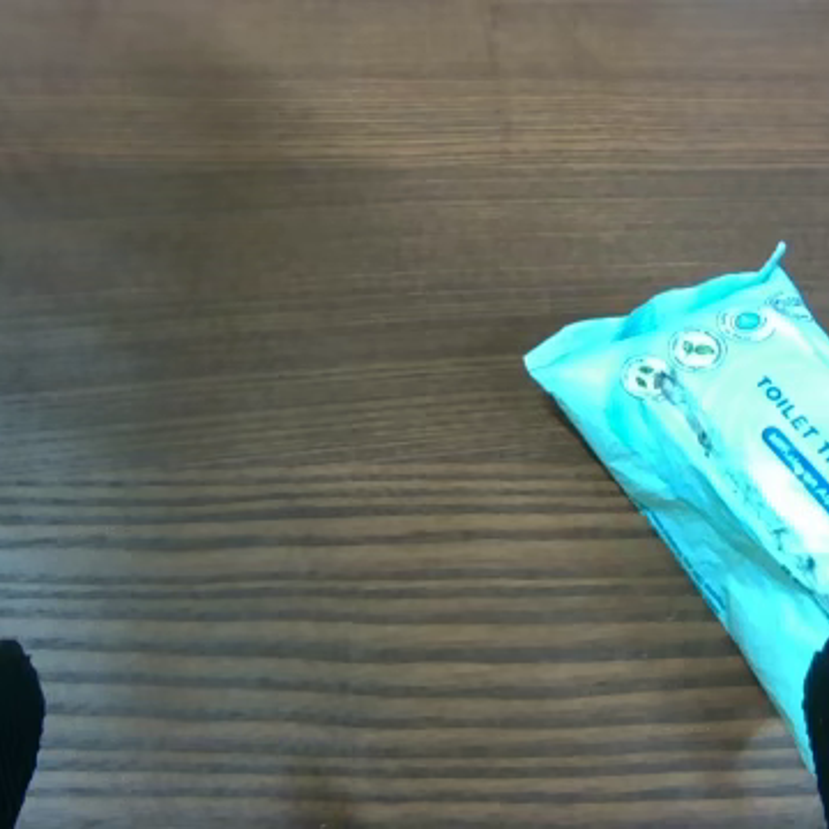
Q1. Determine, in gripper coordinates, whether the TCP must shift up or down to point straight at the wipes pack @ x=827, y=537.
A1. down

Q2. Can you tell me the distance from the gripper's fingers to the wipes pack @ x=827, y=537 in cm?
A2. approx. 12.0 cm

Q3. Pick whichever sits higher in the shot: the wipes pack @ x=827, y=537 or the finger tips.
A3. the wipes pack @ x=827, y=537

